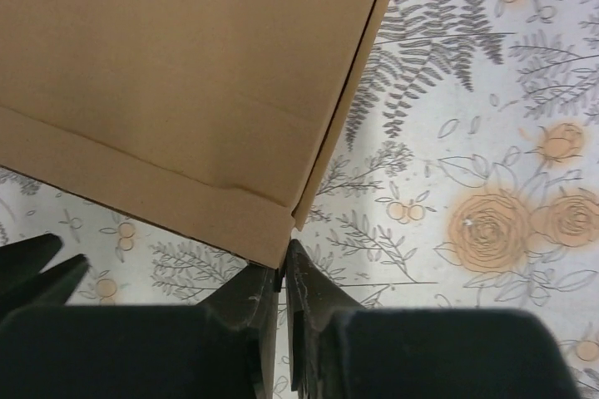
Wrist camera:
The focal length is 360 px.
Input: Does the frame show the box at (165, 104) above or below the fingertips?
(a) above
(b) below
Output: a
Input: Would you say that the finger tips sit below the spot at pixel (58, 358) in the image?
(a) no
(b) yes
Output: a
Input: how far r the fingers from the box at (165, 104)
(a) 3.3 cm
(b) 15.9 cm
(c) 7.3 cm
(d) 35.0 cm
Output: c
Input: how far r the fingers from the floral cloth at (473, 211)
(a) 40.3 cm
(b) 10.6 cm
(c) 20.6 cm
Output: b
